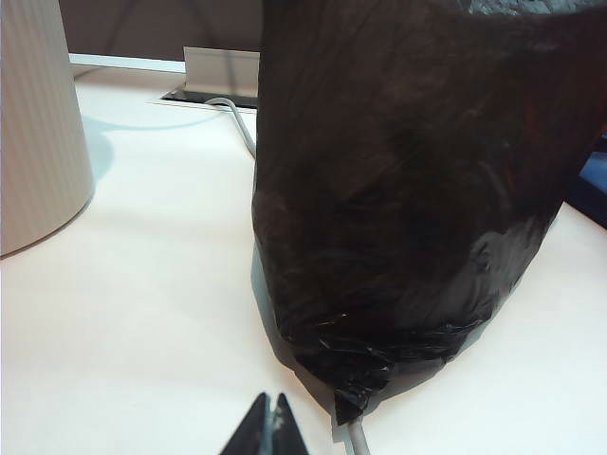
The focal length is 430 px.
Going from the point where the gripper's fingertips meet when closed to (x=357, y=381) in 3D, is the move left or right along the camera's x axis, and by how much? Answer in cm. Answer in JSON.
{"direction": "right", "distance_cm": 3.3}

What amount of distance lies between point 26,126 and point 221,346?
20.9cm

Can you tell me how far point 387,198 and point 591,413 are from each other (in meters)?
0.16

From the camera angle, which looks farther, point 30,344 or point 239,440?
point 30,344

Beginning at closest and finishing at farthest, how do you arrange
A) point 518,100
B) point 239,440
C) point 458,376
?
point 239,440
point 518,100
point 458,376

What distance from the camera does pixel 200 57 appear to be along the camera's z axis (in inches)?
27.08

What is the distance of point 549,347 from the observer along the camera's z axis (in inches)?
10.65

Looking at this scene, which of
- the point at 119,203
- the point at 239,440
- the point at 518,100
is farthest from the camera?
the point at 119,203

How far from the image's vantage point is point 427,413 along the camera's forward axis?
0.756 feet

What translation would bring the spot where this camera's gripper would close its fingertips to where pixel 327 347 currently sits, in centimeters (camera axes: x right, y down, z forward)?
(1.9, 2.6, 13.0)

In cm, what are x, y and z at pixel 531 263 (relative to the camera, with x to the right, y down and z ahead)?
(17.4, 3.0, 34.0)

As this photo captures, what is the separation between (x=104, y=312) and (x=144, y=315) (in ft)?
0.09

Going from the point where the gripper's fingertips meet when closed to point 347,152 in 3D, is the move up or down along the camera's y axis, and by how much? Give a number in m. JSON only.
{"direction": "up", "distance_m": 0.075}

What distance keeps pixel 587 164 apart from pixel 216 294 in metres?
0.38

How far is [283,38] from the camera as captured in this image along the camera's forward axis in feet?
0.76

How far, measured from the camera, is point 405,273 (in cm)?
22.4

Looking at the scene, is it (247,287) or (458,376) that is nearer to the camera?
(458,376)

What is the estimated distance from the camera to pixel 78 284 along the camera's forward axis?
30.7 cm

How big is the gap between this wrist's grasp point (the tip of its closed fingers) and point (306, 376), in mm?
160

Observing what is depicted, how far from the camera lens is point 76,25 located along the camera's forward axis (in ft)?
2.42

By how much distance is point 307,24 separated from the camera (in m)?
0.22

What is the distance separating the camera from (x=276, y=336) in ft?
0.89

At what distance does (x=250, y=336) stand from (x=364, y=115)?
15.2 centimetres

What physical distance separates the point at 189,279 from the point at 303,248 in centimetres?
12.3

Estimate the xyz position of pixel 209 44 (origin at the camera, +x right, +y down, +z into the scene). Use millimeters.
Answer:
(-163, -298, 709)

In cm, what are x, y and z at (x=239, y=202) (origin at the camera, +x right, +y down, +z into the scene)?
(-6.6, -2.2, 40.6)

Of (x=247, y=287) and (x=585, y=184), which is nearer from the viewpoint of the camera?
(x=247, y=287)
